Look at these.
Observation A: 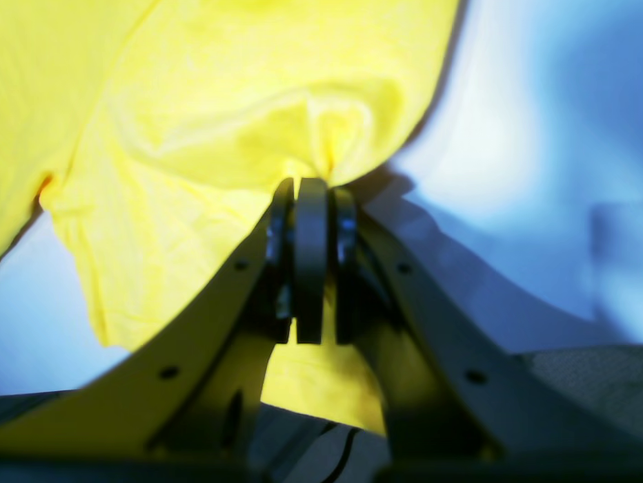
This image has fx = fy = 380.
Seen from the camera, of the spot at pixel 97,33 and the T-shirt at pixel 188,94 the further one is the spot at pixel 97,33.
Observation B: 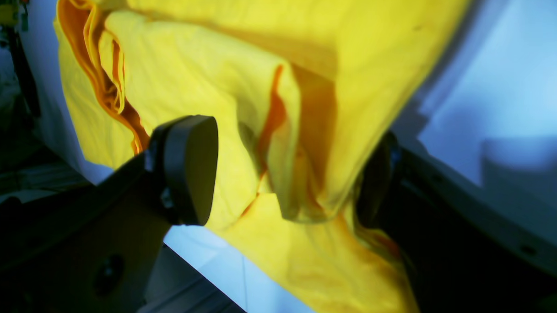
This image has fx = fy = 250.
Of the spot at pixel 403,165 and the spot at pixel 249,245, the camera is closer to the spot at pixel 403,165.
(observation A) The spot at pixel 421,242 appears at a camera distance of 4.6 in.
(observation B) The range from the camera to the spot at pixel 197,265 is 10.2 in.
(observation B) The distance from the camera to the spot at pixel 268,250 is 5.4 in.
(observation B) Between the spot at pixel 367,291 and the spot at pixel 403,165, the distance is 2.4 in.
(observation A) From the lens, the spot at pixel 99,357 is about 9.8 in away.
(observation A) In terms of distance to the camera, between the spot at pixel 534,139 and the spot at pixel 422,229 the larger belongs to the spot at pixel 422,229.
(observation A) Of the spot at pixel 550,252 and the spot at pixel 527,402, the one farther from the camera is the spot at pixel 550,252.
